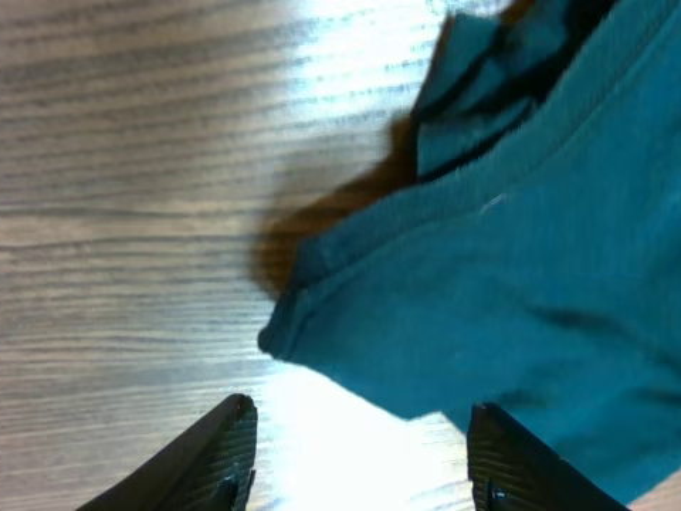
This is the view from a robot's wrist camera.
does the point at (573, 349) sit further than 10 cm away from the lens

yes

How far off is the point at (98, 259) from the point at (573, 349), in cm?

approximately 19.2 cm

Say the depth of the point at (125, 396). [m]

approximately 0.198 m

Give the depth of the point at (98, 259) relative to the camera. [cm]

approximately 16.9 cm

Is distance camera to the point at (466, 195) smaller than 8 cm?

no

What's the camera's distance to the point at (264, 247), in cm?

approximately 17.6 cm

